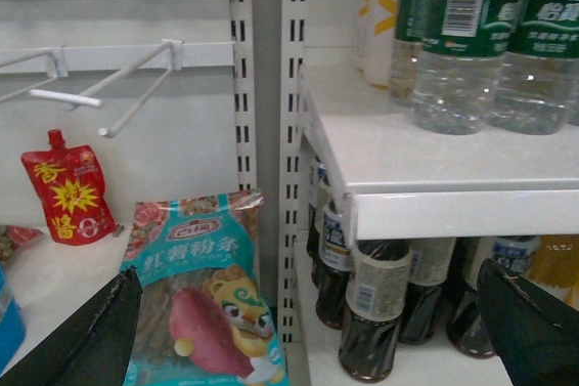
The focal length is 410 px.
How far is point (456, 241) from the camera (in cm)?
49.6
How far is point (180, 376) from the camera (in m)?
0.37
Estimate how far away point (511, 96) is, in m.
0.33
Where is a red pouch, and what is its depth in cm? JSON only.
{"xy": [71, 196], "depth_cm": 58.5}
